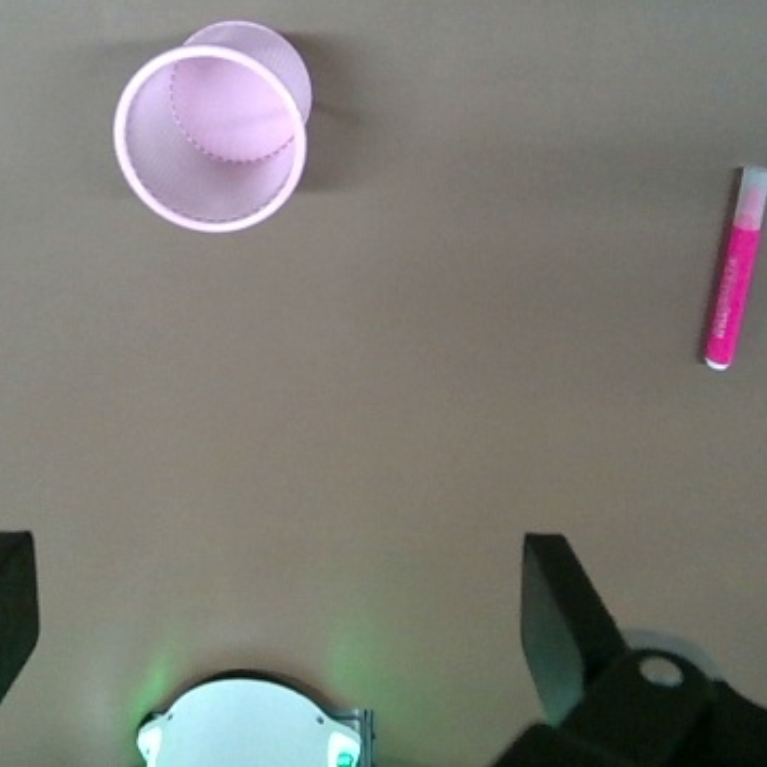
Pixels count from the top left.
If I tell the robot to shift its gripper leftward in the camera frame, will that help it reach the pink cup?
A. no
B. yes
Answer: B.
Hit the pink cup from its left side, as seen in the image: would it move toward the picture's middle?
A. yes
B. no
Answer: A.
